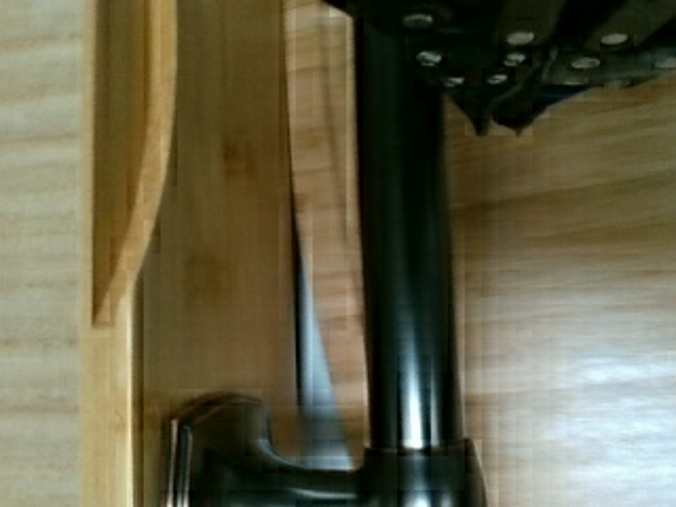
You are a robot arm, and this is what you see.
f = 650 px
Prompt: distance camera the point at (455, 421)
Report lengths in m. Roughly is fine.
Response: 0.15 meters.

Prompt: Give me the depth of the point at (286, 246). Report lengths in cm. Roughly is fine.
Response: 21 centimeters.

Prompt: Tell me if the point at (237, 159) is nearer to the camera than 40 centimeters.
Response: Yep.

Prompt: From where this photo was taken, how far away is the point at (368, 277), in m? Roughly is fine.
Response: 0.15 meters.

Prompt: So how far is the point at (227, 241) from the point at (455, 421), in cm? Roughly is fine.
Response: 7 centimeters.

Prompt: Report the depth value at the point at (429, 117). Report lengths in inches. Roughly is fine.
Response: 6 inches.

